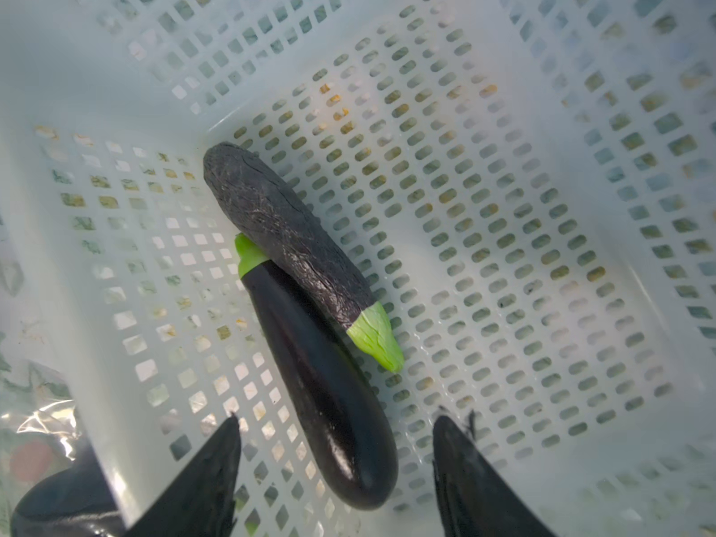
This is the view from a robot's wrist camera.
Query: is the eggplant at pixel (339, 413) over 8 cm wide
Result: no
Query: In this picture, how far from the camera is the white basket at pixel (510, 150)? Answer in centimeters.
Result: Around 18.0 cm.
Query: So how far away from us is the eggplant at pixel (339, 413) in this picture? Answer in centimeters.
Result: I'd say 15.7 cm.
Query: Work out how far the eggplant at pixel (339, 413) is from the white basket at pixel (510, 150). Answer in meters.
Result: I get 0.172 m.
